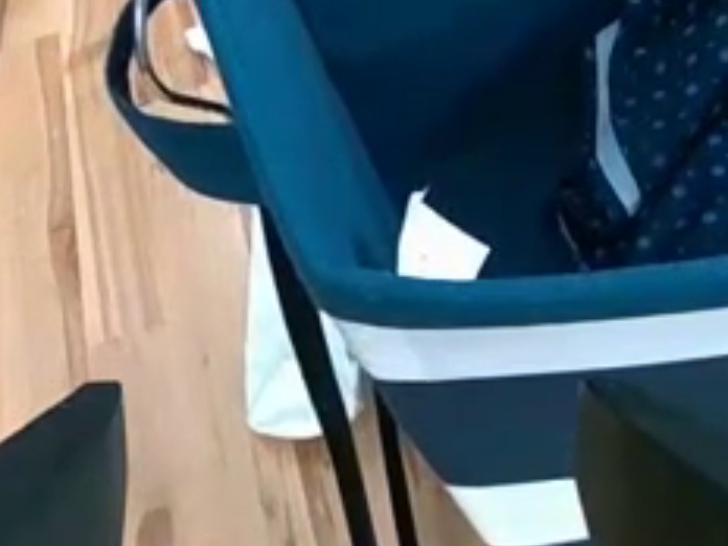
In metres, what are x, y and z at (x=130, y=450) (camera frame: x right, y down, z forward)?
(-0.105, 0.079, 0.449)

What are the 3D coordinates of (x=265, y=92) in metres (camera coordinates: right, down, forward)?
(-0.019, -0.035, 0.192)

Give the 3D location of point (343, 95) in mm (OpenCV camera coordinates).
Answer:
(-10, -78, 446)

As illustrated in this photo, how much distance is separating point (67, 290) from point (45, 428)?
0.441 metres

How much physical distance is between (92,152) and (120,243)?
0.250 ft

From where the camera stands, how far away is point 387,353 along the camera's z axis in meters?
0.169

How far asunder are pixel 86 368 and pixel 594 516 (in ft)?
1.346

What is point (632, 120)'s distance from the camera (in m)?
0.421

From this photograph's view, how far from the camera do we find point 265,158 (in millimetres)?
169

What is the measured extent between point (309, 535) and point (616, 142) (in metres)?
0.201

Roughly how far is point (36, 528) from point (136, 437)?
391mm

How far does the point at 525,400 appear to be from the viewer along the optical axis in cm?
18.9

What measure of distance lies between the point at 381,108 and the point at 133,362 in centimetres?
16.7

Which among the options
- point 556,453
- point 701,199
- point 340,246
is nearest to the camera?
point 340,246

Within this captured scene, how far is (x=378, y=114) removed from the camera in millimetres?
459

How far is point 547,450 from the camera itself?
21.8 centimetres

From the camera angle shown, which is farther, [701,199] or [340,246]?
[701,199]

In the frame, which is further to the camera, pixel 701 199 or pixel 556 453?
pixel 701 199

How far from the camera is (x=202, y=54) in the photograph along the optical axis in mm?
592

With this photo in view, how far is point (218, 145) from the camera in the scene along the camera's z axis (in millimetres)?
246

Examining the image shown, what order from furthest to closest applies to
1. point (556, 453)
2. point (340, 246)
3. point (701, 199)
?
point (701, 199), point (556, 453), point (340, 246)

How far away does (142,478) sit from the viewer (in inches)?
17.29
